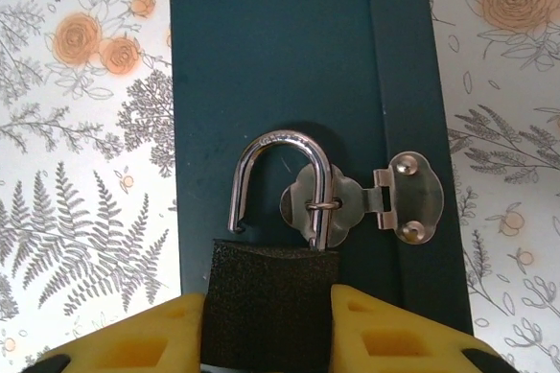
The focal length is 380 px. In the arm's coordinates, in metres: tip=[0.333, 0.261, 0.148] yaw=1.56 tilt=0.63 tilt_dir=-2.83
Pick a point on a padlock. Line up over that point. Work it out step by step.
Padlock: pixel (268, 320)
Spot straight below the gripper: (263, 309)
Error right in the image ~ 0.003 m
Error up in the image ~ -0.002 m
Image right, in the arm's axes = (cos(yaw), sin(yaw)) = (cos(1.56), sin(1.56)) = (0.011, 1.000)
Image up, in the arm's axes = (-sin(yaw), cos(yaw)) = (-1.000, 0.011)
Move = error right * image right + error up * image up = 0.003 * (0.011, 1.000) + (-0.002) * (-1.000, 0.011) = (0.002, 0.003) m
New position = tip + move = (0.333, 0.261) + (0.002, 0.003) = (0.335, 0.264) m
Distance to move = sqrt(0.002**2 + 0.003**2) = 0.004 m
Lined up before moving (within 0.02 m)? 0.004 < 0.02, so yes
